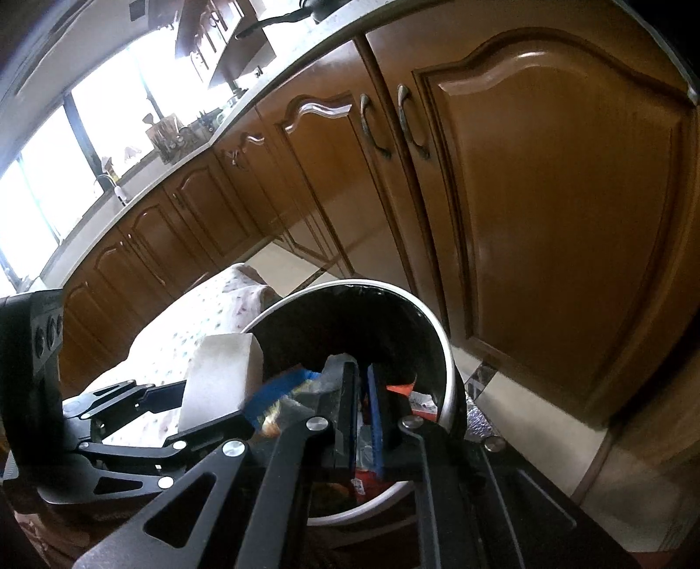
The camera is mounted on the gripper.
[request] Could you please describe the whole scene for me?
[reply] This is a tilted, wide-angle view of a kitchen with brown wooden cabinets, a long countertop and bright windows. In the foreground, black gripper parts reach over a round bin with a white rim that holds assorted wrappers and other rubbish. A pale block is beside the bin, with a white spotted cloth behind it.
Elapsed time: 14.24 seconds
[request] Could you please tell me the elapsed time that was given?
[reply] The elapsed time given is 14.24 seconds.
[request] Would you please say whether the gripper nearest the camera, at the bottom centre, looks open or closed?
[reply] Nearly closed, with a narrow gap
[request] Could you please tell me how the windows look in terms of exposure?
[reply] Bright and overexposed
[request] Estimate how far from the lens the sponge located at <219, 377> is. (Unit: centimeters)
[reply] 15.5 cm
